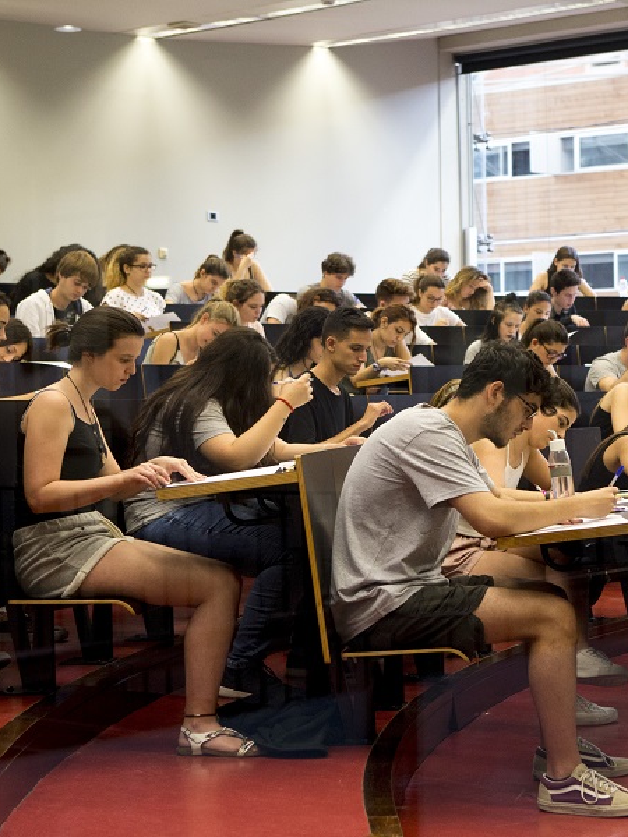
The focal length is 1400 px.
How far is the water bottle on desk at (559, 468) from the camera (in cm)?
372.1
